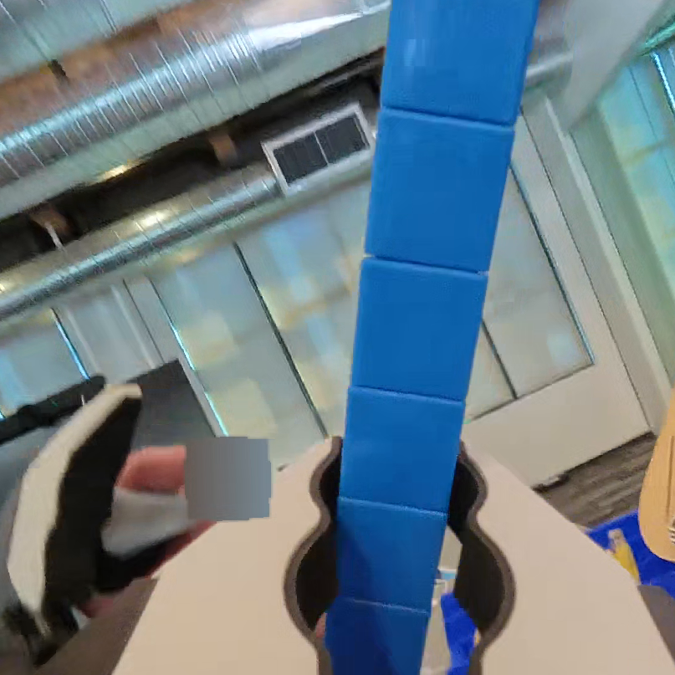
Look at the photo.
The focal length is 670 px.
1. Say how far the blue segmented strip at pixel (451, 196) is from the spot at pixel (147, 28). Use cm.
408.5 cm
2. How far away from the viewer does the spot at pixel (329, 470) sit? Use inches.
4.7 in
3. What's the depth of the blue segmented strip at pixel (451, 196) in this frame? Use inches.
4.1 in
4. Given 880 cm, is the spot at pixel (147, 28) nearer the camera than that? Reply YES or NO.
YES
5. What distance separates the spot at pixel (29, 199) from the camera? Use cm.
364.7 cm
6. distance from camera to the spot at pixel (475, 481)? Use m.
0.114 m
